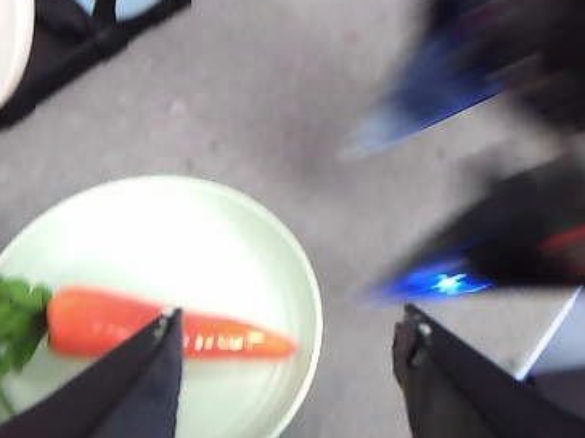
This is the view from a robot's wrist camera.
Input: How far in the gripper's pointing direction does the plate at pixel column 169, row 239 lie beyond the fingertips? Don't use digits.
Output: twelve inches
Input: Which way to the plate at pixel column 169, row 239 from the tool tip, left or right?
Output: left
